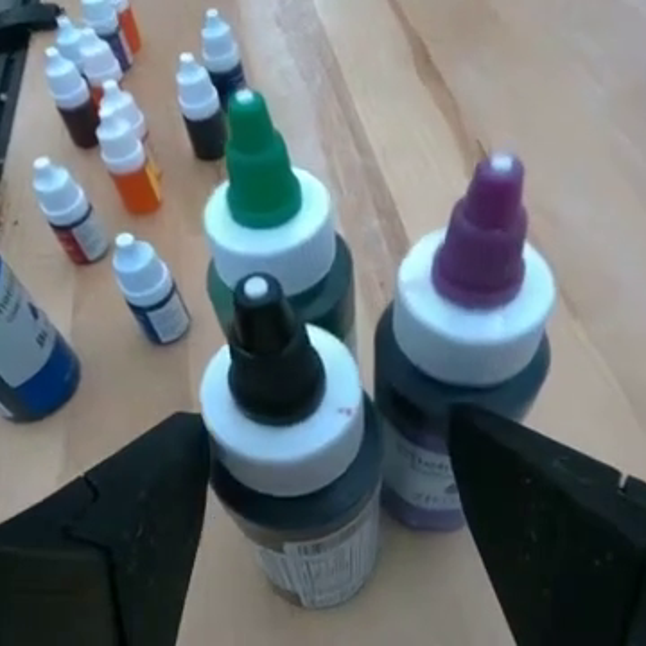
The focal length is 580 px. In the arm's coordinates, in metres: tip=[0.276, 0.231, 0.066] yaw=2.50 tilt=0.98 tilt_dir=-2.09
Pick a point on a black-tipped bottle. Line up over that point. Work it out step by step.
Black-tipped bottle: pixel (284, 440)
Spot straight below the gripper: (332, 426)
Gap right in the picture ~ -0.007 m
Gap up in the picture ~ -0.009 m
Picture right, in the arm's axes = (cos(yaw), sin(yaw)) = (cos(2.50), sin(2.50)) = (-0.801, 0.598)
Picture up, in the arm's axes = (-sin(yaw), cos(yaw)) = (-0.598, -0.801)
Move = gap right * picture right + gap up * picture up = -0.007 * (-0.801, 0.598) + (-0.009) * (-0.598, -0.801) = (0.011, 0.003) m
Target = tip + move = (0.276, 0.231) + (0.011, 0.003) = (0.287, 0.234) m
Distance to move = sqrt(0.011**2 + 0.003**2) = 0.011 m
Already lined up (within 0.02 m)? 0.011 < 0.02, so yes
